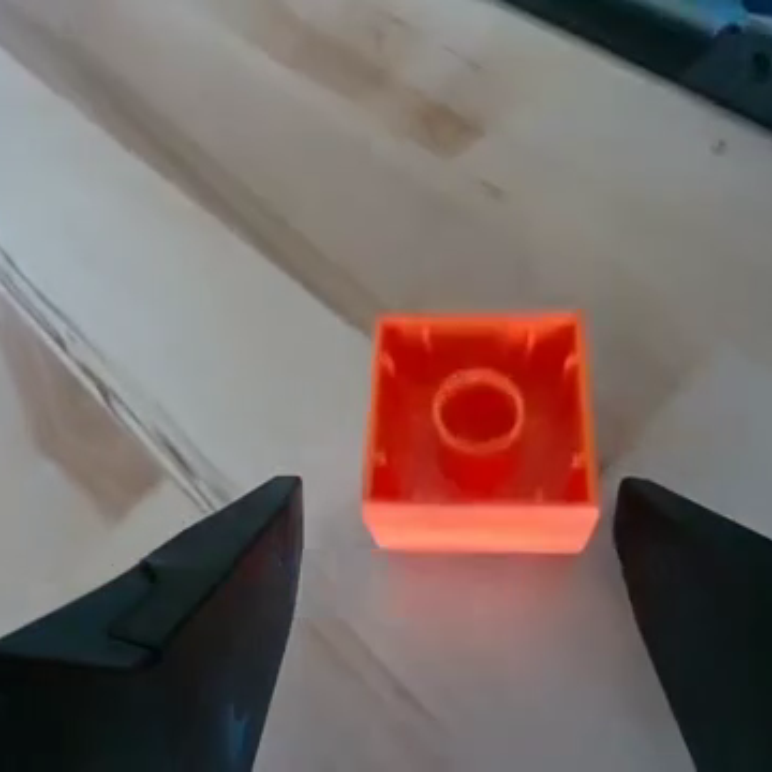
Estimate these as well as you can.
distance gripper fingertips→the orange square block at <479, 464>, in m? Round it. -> 0.02 m
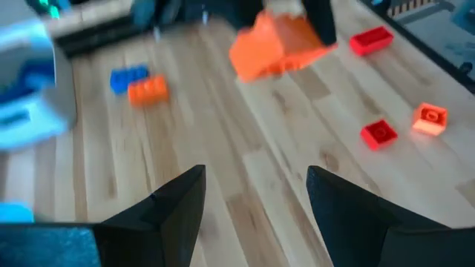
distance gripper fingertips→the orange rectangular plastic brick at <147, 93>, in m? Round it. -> 0.34 m
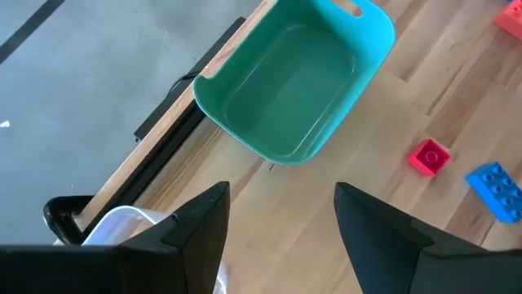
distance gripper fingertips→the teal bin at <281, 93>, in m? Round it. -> 0.25 m
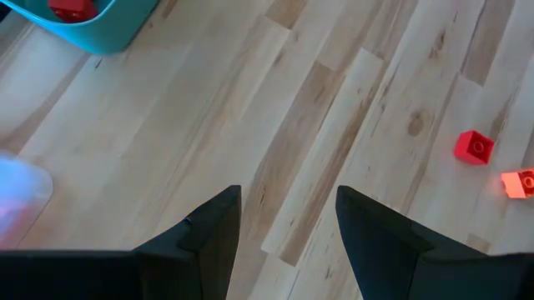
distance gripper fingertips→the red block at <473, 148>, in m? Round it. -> 0.32 m
